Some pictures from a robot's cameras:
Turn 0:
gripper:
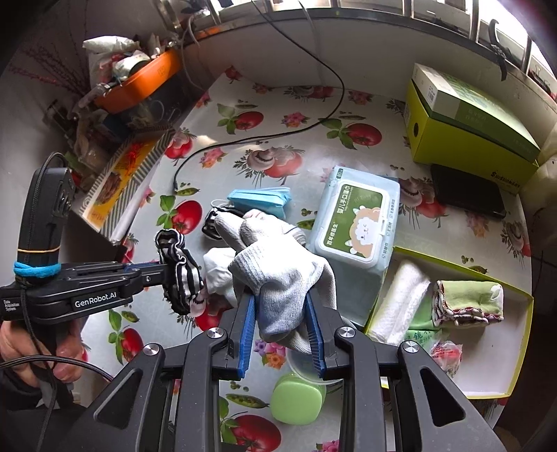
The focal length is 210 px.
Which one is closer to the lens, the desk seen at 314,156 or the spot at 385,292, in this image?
spot at 385,292
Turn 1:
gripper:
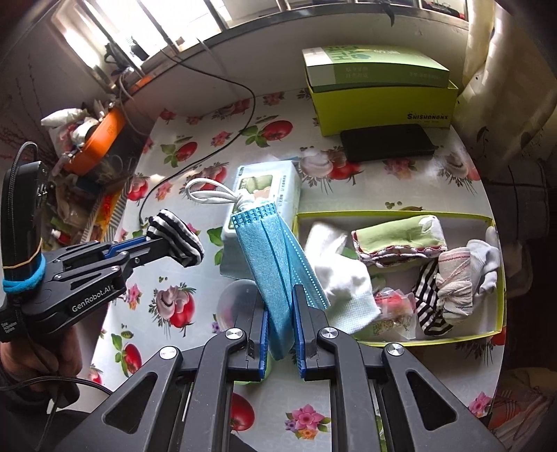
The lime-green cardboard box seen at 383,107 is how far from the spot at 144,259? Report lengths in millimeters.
395
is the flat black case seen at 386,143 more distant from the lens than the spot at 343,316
yes
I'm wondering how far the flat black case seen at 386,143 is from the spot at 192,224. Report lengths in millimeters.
374
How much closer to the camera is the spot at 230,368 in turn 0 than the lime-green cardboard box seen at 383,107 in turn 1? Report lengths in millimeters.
218
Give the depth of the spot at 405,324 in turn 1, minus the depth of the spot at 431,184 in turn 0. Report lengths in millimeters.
-86
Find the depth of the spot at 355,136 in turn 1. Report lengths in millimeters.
326
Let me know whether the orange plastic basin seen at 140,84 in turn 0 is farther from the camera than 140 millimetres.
yes
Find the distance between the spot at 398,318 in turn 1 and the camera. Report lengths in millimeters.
189
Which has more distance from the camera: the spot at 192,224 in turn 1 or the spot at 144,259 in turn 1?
spot at 192,224 in turn 1
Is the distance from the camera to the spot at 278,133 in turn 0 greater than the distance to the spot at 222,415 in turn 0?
yes
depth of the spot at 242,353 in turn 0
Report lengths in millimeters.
71
